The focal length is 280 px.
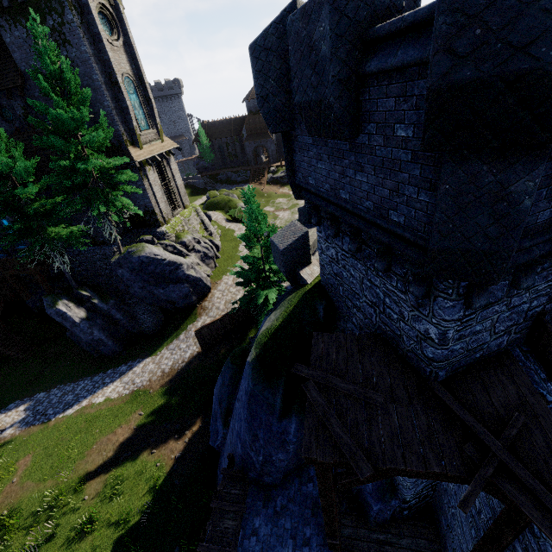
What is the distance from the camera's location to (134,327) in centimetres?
2484

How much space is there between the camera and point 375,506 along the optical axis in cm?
941

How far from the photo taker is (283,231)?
1132 centimetres

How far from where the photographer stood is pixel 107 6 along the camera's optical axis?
63.7 ft

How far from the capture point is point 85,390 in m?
21.1

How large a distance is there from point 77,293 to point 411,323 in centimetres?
2547

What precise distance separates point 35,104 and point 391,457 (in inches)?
823

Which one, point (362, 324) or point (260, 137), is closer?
point (362, 324)

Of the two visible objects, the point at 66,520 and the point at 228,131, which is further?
the point at 228,131

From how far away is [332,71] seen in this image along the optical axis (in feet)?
12.8

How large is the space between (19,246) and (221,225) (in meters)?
20.2

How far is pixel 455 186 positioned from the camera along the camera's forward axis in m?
3.14

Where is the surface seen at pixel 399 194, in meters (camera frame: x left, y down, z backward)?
(-1.81, -1.19, -4.04)

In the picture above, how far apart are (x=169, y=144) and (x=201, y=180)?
3141cm

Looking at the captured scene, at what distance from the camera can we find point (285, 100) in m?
6.43

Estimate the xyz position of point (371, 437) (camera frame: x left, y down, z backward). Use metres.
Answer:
(-1.69, 2.87, -4.89)

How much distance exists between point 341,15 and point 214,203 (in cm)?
4065

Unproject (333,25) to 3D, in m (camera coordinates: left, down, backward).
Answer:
(-0.76, -3.32, -3.65)

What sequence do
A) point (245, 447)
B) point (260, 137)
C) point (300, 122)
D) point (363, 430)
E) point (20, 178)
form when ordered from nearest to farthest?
point (363, 430) < point (300, 122) < point (245, 447) < point (20, 178) < point (260, 137)

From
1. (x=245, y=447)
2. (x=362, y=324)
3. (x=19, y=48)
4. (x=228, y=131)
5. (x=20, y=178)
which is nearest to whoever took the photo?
(x=362, y=324)

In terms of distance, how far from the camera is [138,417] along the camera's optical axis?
1845 cm

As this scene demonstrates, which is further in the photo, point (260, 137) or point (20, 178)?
point (260, 137)

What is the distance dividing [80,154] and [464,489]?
74.4ft
